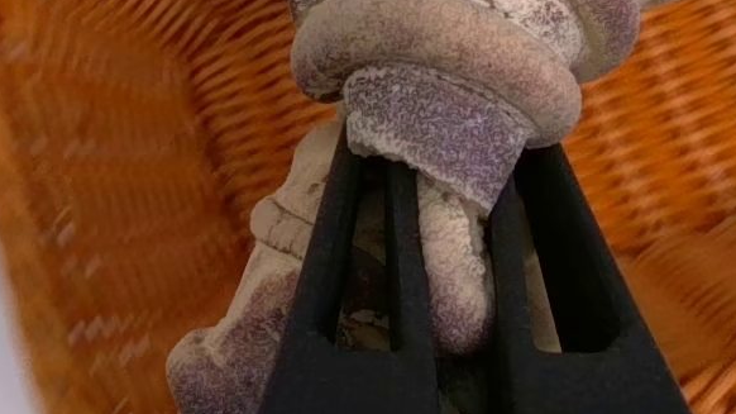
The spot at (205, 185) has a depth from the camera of 27.3 centimeters.
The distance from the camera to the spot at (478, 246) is 8.7 centimeters.
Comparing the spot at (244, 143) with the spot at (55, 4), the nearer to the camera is the spot at (55, 4).
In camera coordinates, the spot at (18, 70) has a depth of 21.9 centimeters.
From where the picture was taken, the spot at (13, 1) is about 22.2 centimeters away.
